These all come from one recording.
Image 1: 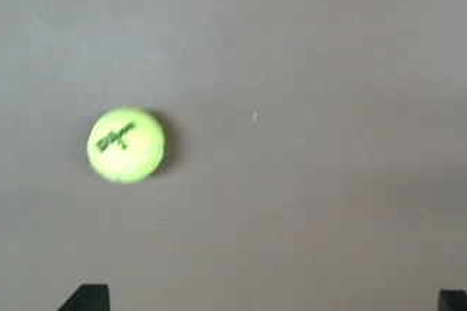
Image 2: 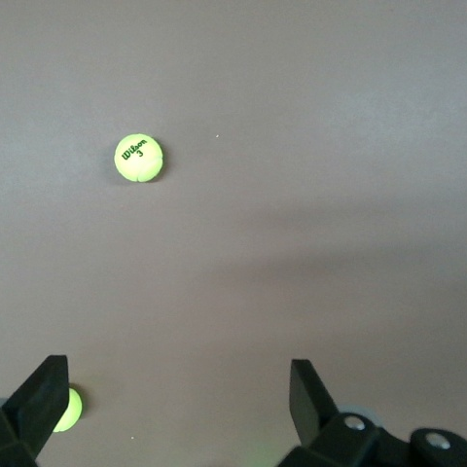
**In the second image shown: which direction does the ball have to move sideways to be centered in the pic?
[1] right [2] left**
[1] right

